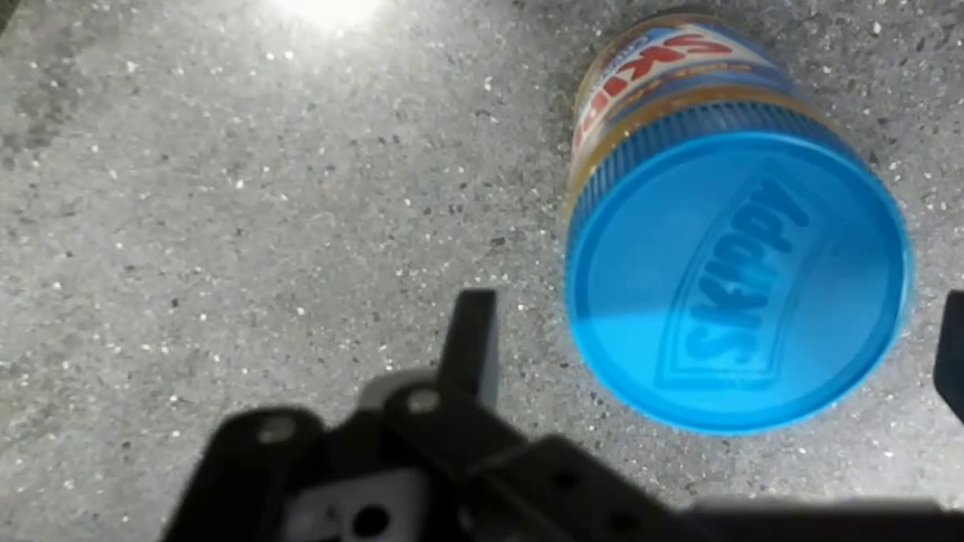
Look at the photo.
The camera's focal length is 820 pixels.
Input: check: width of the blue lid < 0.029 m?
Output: No
